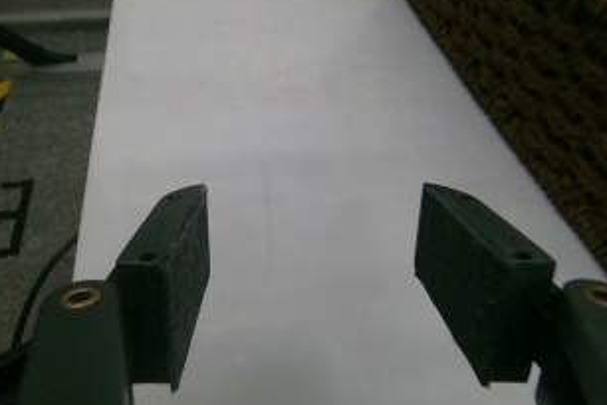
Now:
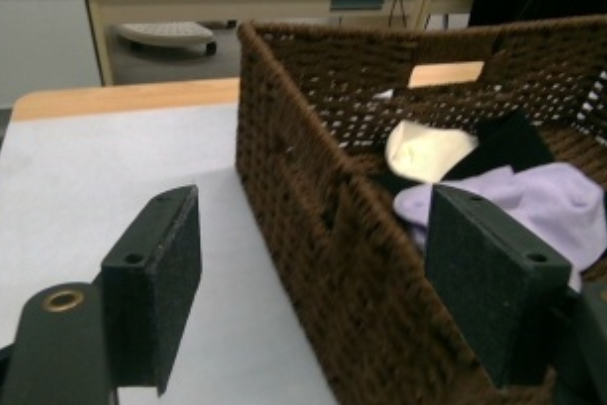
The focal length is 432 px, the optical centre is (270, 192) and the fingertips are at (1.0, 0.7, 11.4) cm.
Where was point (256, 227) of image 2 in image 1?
[433, 43]
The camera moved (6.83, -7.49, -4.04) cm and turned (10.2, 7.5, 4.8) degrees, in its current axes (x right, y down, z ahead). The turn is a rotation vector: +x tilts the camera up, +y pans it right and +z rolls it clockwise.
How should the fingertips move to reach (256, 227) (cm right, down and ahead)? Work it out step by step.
Same point in image 1: (433, 43)
Lens distortion: small
Corrected for the turn = (433, 43) rotated by (-10.2, -7.5, -4.8) degrees = (357, 119)
Shift in y = 119 − 227 = -108 px
Pixels from centre = 119 − 192 = -73 px
Depth = (focal length × move down − pixels from centre × move ahead) / shift = (432 × (-7.49) − (-73) × (-4.04)) / (-108) = (-3235.68 − 294.92) / (-108) = -3530.6 / (-108) = 32.7 cm
Right of the camera = (x − centre x) × depth / focal length = (256 − 270) × 32.7 / 432 = -1.1 cm
Down from the camera = (y − centre y) × depth / focal length = (227 − 192) × 32.7 / 432 = 2.6 cm
Offset = (right, down, depth) − fingertips = (-1.1, 2.6, 32.7) − (1.0, 0.7, 11.4) = (-2.1, 1.9, 21.3) cm
If I closed now, would that point be between the fingertips? no
